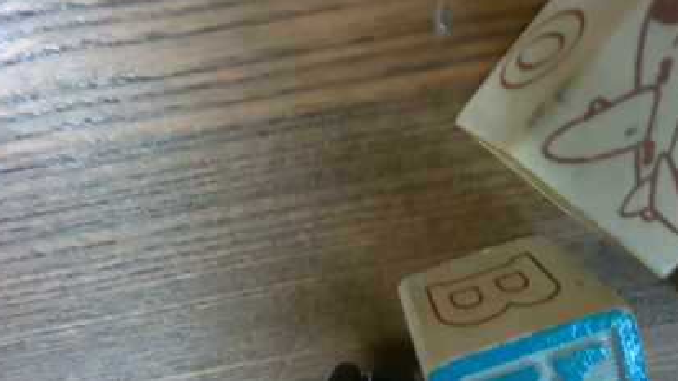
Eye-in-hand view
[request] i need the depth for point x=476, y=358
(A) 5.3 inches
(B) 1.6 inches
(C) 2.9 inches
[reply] C
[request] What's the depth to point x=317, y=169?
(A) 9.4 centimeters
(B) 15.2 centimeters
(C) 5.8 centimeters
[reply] A
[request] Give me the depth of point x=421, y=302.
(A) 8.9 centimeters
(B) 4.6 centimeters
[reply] A
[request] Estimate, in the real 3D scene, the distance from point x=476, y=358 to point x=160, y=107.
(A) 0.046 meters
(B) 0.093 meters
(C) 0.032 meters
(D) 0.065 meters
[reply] D
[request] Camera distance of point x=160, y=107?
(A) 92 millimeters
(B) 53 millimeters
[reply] A
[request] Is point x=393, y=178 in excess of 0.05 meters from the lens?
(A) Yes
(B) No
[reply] A
